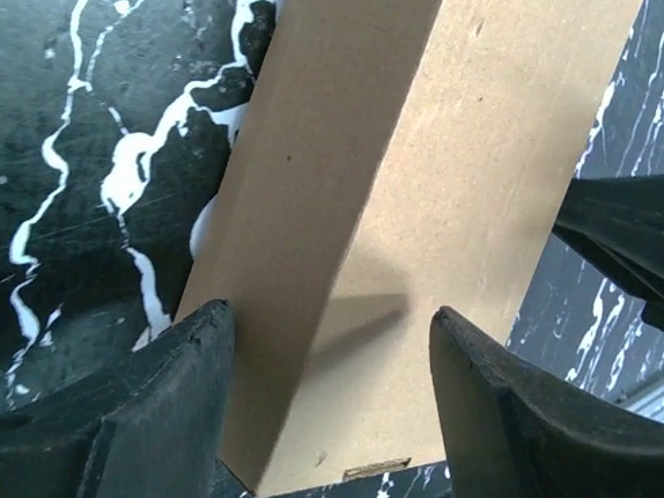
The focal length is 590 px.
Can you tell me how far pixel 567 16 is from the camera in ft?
0.51

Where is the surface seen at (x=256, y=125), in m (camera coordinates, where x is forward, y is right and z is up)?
(0.152, -0.020, 0.032)

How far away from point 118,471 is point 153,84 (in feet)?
0.32

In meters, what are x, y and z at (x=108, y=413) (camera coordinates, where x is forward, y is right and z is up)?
(0.078, -0.030, -0.022)

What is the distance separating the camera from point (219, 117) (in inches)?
6.12

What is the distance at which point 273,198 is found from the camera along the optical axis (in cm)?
14.4

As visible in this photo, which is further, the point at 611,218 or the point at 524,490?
the point at 611,218

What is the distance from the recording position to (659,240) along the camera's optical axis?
185mm

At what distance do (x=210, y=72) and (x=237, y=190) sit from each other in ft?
0.10

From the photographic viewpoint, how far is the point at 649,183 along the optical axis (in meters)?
0.19

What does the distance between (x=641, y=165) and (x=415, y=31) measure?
1.051 ft

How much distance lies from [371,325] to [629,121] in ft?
0.90

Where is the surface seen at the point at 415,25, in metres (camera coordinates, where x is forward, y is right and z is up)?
(0.122, 0.018, 0.047)

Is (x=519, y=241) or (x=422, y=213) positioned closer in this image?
(x=422, y=213)

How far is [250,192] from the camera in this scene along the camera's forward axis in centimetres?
15.0

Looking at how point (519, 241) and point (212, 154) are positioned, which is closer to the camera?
point (212, 154)

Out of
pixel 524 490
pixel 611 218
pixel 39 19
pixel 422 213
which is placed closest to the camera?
pixel 524 490

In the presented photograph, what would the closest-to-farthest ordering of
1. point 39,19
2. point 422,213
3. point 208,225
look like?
1. point 39,19
2. point 422,213
3. point 208,225

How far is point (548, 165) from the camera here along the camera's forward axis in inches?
7.01

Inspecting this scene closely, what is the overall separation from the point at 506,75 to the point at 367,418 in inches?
3.81

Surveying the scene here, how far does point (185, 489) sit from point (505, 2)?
0.12 m

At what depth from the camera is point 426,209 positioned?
0.14 metres

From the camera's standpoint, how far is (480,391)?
96 mm
